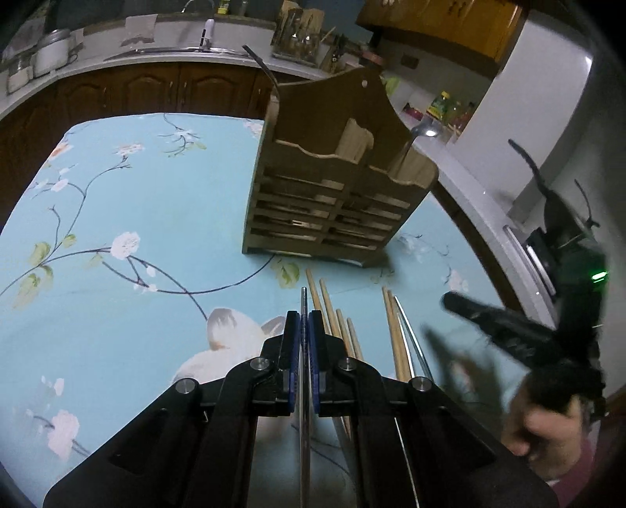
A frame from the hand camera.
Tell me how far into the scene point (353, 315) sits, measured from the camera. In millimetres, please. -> I'd say 220 mm.
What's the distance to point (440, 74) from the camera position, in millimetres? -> Point (440, 74) sits about 884 mm away.
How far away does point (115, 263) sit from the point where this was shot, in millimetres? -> I'd say 168 mm.
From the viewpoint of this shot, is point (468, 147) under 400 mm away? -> no
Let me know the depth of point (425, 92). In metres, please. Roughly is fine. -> Point (425, 92) sits about 1.01 m away.
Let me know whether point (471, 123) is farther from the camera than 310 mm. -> yes
